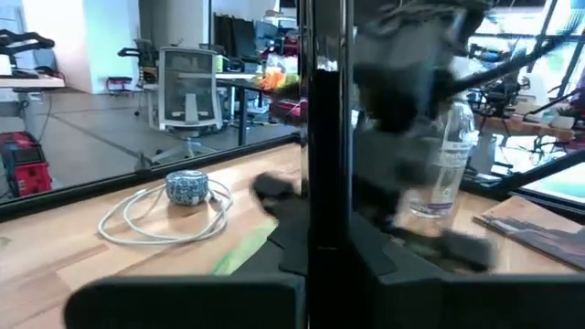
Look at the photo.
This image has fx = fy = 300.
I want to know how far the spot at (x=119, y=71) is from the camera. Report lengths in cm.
Roughly 503.9 cm from the viewpoint.
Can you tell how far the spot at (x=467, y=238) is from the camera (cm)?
Its depth is about 18.9 cm.
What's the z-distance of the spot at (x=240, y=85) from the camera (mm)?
Its depth is about 3048 mm.
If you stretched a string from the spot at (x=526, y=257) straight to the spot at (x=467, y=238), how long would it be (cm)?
31.8 cm or so.
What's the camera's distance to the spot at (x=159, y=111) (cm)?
Roughly 255.1 cm from the viewpoint.
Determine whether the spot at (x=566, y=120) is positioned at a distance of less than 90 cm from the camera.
Nope
